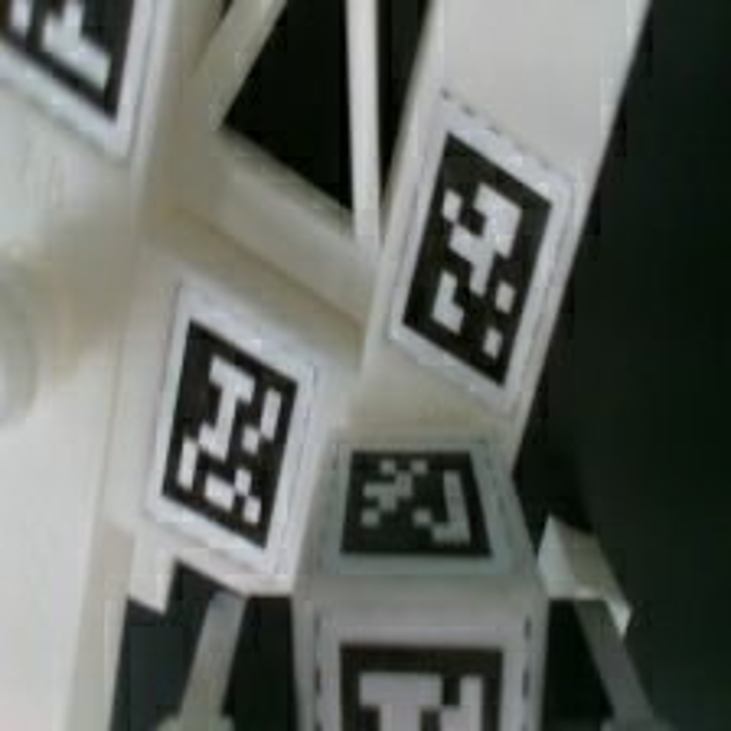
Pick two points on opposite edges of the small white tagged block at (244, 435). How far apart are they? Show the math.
Actual size ≈ 2.5 cm
Opposite edges: (158, 421), (303, 445)
Size in the image = √((303 - 158)² + (445 - 421)²) = 147 px
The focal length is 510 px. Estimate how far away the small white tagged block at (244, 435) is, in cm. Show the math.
Distance = focal length · actual size / size in the image = 510 · 2.5 / 147 = 8.7 cm
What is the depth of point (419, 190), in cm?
8.4
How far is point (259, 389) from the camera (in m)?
0.090
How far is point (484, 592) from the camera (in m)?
0.061
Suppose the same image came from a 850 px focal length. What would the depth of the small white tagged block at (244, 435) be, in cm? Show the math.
Distance = focal length · actual size / size in the image = 850 · 2.5 / 147 = 14.5 cm
